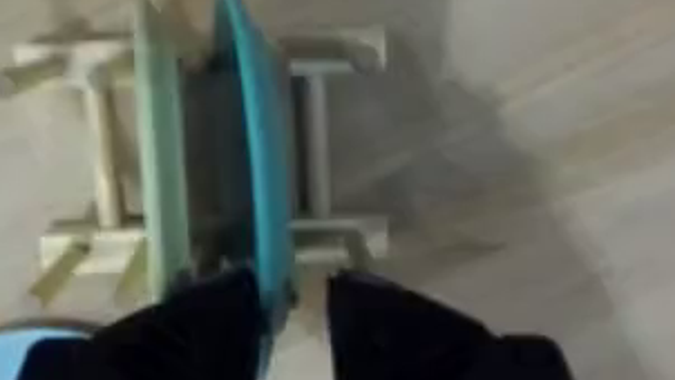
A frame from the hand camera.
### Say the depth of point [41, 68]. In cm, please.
about 28.8 cm

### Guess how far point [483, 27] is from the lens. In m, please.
about 0.299 m

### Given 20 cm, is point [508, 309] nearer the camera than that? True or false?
false

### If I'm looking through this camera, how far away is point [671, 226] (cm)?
about 31.9 cm

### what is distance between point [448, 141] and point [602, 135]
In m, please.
about 0.057 m

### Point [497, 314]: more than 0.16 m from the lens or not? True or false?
true

